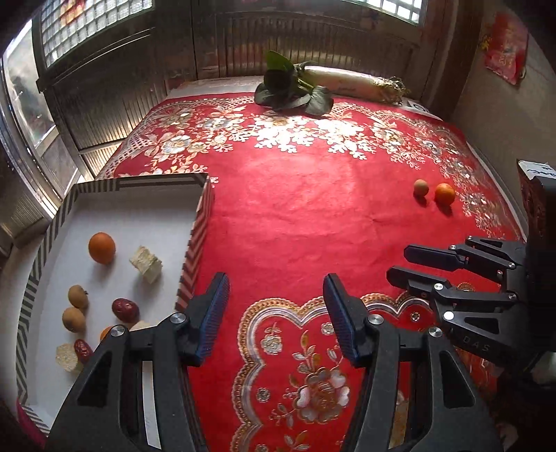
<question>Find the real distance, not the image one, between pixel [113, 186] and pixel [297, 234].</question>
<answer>24 cm</answer>
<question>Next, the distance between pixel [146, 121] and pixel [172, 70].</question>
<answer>33 cm</answer>
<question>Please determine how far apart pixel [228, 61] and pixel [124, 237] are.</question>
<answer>62 cm</answer>
